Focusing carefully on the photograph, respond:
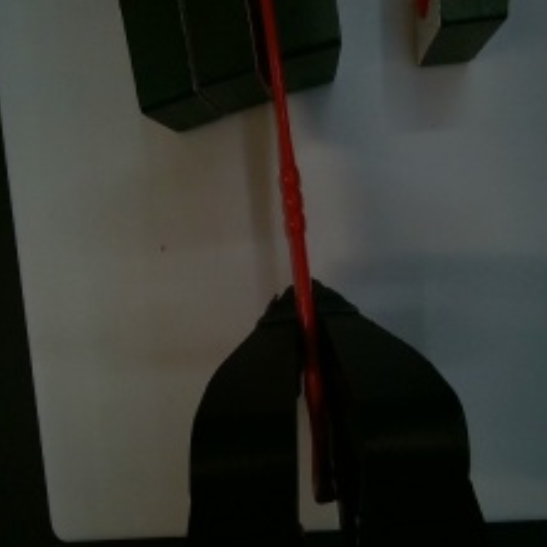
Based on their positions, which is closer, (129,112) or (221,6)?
(221,6)

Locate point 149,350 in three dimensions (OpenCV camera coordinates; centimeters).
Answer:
(-5.5, 2.6, 17.7)

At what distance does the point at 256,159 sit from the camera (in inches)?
6.37

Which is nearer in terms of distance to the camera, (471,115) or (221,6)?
(221,6)

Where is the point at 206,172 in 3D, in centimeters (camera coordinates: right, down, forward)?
(-2.8, -3.2, 16.5)

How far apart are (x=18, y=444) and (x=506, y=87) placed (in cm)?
24.7

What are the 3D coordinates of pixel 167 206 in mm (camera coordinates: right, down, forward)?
(-46, -22, 169)

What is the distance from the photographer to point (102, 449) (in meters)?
0.18

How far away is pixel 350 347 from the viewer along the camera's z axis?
0.09 meters

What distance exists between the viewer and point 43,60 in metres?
0.17

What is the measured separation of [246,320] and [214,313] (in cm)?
1.4

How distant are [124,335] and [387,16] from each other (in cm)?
15.1

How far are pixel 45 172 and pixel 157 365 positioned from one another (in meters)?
0.08

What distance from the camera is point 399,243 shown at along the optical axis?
15.8 cm

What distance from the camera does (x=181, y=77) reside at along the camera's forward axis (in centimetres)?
12.0

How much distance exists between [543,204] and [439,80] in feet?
0.18

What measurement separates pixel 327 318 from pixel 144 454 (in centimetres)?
11.7

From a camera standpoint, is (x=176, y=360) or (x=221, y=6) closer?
(x=221, y=6)

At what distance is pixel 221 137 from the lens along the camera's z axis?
0.16 meters

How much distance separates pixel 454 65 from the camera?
0.487ft

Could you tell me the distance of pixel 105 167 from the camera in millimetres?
171
